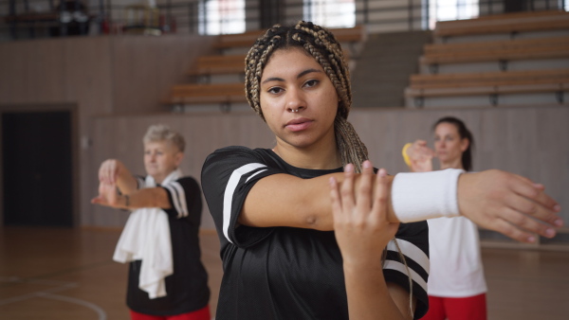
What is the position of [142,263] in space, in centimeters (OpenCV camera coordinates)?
(-81, 60, 376)

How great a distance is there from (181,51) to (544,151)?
23.4ft

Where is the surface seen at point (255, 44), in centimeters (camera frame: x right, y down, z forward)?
(-7, -28, 155)

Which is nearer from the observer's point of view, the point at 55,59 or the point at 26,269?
the point at 26,269

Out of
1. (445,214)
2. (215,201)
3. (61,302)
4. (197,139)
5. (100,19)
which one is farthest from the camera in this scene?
(100,19)

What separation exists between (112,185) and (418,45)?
10.8 metres

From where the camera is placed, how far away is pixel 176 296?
3662mm

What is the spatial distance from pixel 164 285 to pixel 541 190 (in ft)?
9.57

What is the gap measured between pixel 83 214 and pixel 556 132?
306 inches

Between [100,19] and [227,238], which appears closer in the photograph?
[227,238]

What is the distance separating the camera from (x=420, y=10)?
16.8 meters

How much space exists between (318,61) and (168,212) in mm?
2547

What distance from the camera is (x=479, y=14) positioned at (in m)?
15.4

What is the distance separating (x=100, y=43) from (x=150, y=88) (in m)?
1.27

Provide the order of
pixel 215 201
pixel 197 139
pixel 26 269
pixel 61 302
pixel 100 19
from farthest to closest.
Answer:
pixel 100 19, pixel 197 139, pixel 26 269, pixel 61 302, pixel 215 201

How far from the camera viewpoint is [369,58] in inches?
512

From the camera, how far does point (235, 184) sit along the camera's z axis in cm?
133

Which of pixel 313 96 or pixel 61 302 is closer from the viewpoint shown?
pixel 313 96

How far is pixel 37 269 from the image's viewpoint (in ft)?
25.7

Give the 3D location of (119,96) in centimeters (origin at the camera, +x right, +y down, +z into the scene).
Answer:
(-292, -113, 1155)

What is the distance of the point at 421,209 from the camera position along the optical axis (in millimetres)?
1078

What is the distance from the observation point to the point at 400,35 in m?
13.7

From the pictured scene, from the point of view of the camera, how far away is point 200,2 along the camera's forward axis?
55.8 feet
